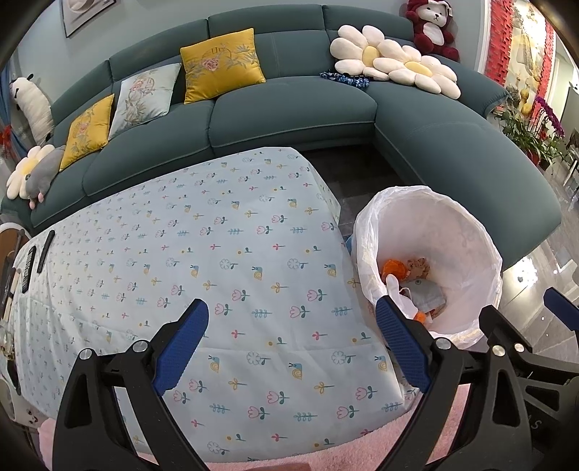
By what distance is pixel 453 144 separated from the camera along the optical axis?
527mm

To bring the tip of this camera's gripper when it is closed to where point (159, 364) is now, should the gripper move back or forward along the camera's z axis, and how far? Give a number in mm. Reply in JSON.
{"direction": "back", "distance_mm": 69}

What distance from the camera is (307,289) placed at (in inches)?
10.91

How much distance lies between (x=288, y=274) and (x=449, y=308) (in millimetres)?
305

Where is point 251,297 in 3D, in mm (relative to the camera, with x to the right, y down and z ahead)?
(-50, 80, 276)

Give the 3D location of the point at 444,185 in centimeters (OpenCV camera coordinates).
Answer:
(43.6, -14.0, 50.8)

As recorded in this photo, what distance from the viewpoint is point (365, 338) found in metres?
0.230

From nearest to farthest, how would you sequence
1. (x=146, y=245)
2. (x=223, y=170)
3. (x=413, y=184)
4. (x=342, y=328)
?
(x=342, y=328)
(x=146, y=245)
(x=223, y=170)
(x=413, y=184)

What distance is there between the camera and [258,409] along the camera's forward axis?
0.191m

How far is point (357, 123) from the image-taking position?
0.808 metres

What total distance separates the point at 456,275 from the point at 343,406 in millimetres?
322

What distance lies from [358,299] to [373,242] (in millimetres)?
76

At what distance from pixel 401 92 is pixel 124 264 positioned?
3.895 ft

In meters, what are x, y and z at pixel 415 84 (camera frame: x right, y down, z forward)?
(0.668, -0.802, 0.846)

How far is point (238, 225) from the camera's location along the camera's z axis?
0.349 metres

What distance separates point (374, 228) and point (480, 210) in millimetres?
400

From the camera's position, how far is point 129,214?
0.400 metres

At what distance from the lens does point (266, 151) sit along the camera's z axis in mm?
472

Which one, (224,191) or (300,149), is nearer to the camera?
(224,191)

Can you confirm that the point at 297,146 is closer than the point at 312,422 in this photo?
No

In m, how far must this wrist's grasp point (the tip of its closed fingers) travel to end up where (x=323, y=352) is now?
0.144

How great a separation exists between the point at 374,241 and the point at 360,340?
0.125 m

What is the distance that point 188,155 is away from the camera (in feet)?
2.526

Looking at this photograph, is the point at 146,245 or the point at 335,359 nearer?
the point at 335,359

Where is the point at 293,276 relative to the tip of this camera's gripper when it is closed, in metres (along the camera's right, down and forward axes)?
(0.004, 0.020, 0.160)

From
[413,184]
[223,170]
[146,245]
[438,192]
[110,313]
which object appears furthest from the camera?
[413,184]

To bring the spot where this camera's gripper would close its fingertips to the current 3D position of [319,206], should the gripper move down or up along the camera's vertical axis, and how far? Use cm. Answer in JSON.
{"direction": "up", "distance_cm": 8.1}
